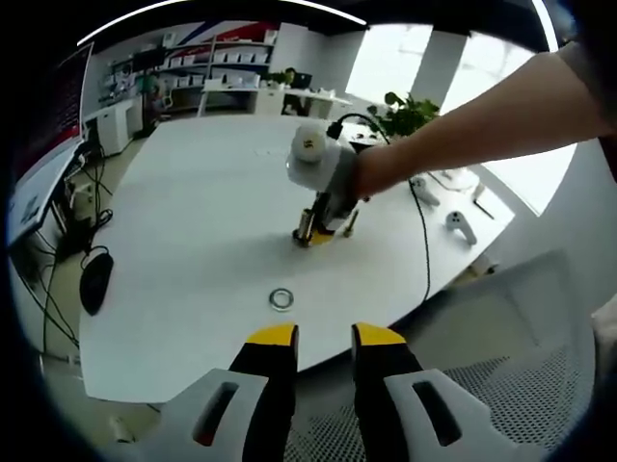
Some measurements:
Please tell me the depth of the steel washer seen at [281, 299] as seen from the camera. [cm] 27.6cm
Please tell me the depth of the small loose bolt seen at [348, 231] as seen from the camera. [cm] 40.5cm
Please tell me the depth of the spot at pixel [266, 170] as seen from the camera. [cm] 52.3cm
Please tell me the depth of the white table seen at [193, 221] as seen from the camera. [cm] 33.3cm
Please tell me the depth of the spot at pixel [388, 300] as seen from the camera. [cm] 31.7cm
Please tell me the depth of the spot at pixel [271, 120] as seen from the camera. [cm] 92.3cm
